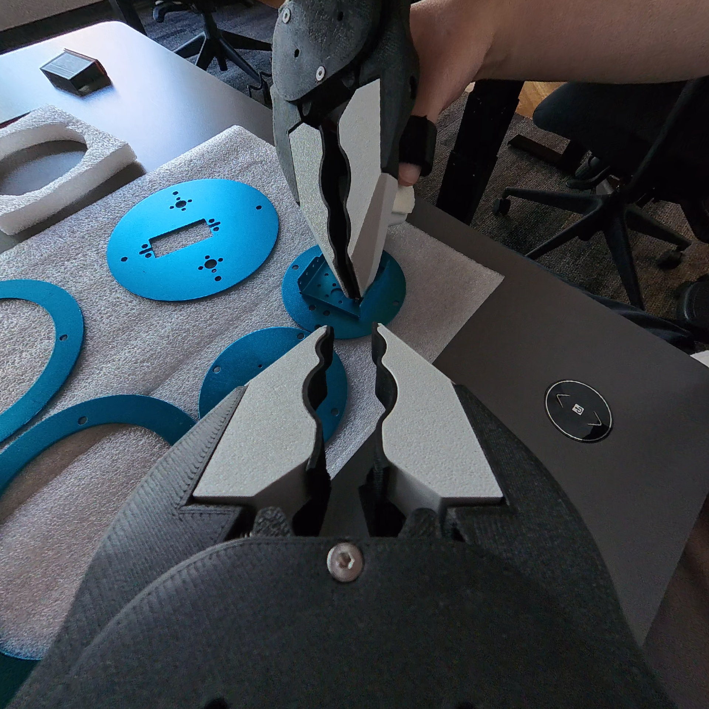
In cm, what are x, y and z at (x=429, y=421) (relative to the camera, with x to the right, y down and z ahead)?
(2.1, 1.8, 8.2)

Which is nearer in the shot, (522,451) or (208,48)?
(522,451)

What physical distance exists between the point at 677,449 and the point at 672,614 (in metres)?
0.074

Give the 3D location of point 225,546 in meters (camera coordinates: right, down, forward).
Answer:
(-0.023, 0.034, 0.052)

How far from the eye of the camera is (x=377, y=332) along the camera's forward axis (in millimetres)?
124

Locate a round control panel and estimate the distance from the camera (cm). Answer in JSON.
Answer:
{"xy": [578, 411], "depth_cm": 16.2}

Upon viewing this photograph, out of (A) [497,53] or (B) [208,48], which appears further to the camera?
(B) [208,48]

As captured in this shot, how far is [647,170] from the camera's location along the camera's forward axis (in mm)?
647

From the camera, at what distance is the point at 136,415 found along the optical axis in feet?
0.512

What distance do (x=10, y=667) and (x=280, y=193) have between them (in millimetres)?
286

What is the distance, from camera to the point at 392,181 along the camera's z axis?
0.154 m

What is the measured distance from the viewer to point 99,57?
0.348 meters

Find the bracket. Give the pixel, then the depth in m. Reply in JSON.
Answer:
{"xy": [324, 284], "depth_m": 0.191}

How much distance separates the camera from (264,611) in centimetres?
4.5

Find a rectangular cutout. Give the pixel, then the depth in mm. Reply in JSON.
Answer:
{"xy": [192, 237], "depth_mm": 216}

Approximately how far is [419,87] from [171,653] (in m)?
0.237

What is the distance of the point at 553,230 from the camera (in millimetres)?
1197

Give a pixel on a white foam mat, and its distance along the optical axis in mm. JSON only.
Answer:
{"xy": [153, 345], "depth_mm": 177}

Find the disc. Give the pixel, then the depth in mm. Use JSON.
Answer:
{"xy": [387, 307], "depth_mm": 186}

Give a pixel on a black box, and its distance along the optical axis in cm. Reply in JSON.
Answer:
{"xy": [75, 72], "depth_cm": 31.0}

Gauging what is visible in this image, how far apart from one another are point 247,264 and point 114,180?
0.163m

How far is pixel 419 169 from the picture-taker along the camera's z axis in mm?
170
